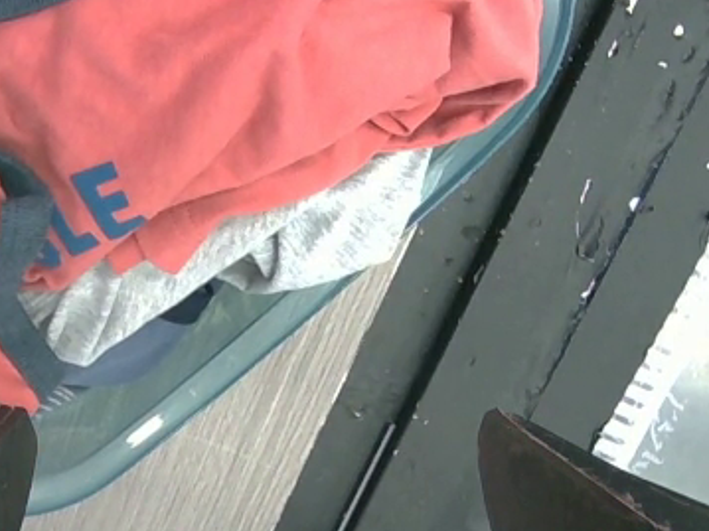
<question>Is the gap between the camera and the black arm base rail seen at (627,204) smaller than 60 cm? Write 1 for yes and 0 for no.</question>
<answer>1</answer>
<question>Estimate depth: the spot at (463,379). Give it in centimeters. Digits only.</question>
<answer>42.1</answer>
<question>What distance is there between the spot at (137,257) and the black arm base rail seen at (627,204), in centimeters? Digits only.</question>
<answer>26.4</answer>
